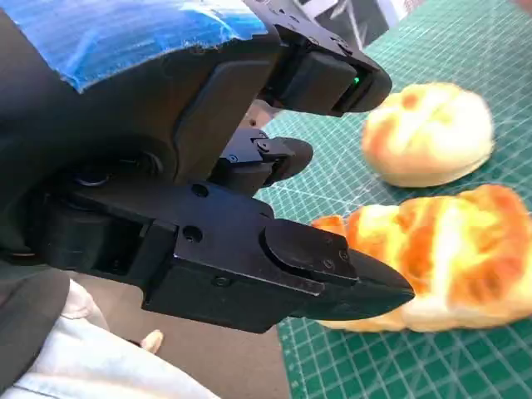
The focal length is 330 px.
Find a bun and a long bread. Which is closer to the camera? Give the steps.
Bun: pixel (427, 133), depth ≈ 19.4 cm
Long bread: pixel (440, 249), depth ≈ 13.4 cm
Depths: 13.4 < 19.4
Closer to the camera: long bread
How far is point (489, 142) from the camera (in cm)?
19.1
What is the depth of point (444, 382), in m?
0.133
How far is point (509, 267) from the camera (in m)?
0.121
